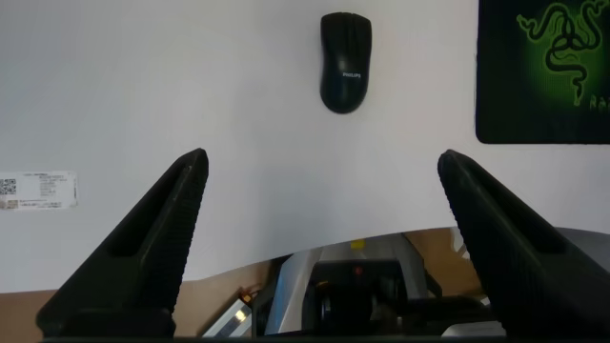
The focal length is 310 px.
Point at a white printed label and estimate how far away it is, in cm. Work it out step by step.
Pixel: (35, 191)
Edge pixels: (38, 171), (39, 210)
Span in the image = √((39 − 38)² + (210 − 171)²) = 39 px
True span ≈ 4.0 cm
Depth = focal length × true span / span in the image = 310 × 4.0 / 39 = 31.8 cm
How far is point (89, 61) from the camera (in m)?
0.315
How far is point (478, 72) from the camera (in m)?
0.397
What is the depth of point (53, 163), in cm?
31.2
